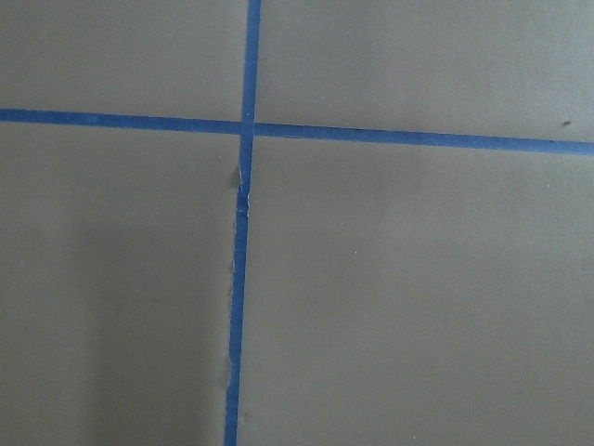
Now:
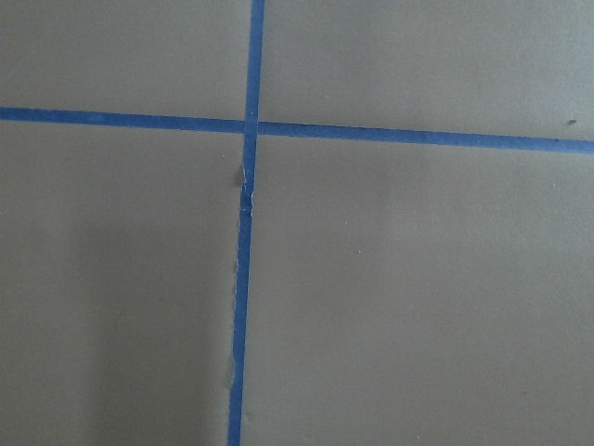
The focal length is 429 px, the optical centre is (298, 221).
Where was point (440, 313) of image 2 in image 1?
[435, 313]
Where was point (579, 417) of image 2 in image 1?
[574, 417]
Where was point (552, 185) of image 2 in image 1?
[547, 186]
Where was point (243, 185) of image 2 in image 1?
[239, 186]
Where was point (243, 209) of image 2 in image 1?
[239, 210]
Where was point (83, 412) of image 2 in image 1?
[79, 412]
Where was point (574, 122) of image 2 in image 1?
[569, 123]
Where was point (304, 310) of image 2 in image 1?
[301, 311]
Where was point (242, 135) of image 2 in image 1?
[239, 136]
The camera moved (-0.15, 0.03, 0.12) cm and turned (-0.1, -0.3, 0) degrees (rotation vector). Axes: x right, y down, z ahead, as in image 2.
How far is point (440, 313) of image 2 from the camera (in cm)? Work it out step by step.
In image 1: (435, 313)
Lens distortion: small
With the camera's turn undone = (435, 313) rotated by (0.1, 0.3, 0) degrees = (437, 312)
Shift in x = 437 - 440 = -3 px, too small to triangulate
Depth: about 34.3 cm
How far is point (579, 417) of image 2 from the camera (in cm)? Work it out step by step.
In image 1: (574, 417)
Lens distortion: small
With the camera's turn undone = (574, 417) rotated by (0.1, 0.3, 0) degrees = (577, 417)
Shift in x = 577 - 579 = -2 px, too small to triangulate
Depth: about 34.7 cm
